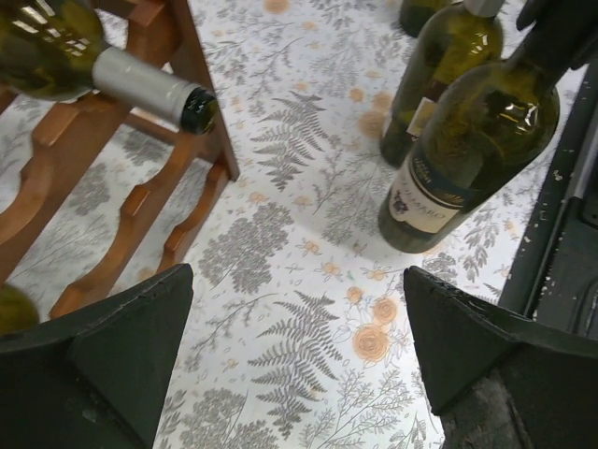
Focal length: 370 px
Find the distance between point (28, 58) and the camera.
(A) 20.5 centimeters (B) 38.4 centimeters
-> (A) 20.5 centimeters
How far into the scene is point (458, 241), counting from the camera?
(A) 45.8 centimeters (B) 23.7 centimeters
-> (A) 45.8 centimeters
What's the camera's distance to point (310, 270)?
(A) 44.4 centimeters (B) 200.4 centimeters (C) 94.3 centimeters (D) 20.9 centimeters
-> (A) 44.4 centimeters
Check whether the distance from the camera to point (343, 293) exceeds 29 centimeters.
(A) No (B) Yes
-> (B) Yes
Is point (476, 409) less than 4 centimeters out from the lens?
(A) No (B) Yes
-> (A) No
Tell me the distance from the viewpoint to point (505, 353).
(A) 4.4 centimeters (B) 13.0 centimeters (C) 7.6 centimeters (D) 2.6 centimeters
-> (C) 7.6 centimeters
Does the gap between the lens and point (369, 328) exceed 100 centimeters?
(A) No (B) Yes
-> (A) No
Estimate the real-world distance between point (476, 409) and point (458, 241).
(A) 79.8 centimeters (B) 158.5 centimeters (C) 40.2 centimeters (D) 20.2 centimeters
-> (C) 40.2 centimeters
